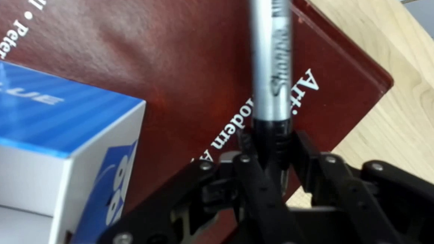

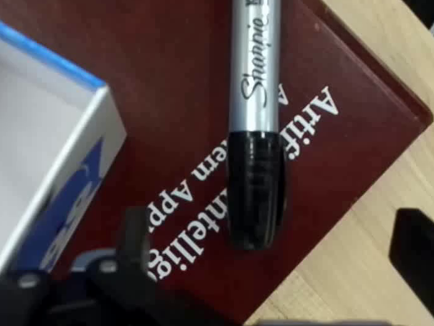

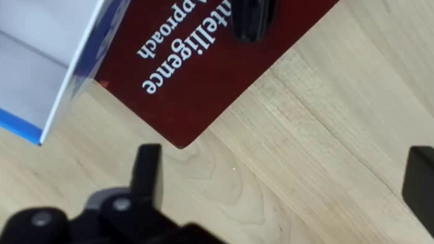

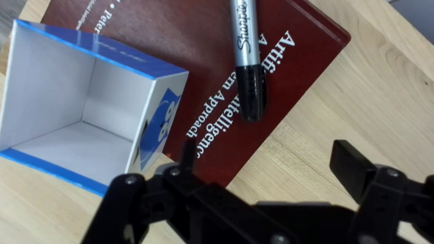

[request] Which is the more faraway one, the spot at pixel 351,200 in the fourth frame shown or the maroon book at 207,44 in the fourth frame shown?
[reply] spot at pixel 351,200 in the fourth frame shown
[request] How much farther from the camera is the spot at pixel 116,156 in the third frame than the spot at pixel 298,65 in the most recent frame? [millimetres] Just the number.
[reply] 119
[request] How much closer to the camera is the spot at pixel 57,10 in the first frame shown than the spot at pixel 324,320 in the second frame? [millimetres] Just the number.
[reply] 97
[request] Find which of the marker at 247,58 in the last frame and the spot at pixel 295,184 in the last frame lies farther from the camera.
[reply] spot at pixel 295,184 in the last frame
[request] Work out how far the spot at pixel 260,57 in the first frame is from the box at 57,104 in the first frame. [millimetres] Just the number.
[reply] 98
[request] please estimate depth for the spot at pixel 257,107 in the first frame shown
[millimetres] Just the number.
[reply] 149
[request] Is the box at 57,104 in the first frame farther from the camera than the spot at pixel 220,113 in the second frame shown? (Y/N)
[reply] N.
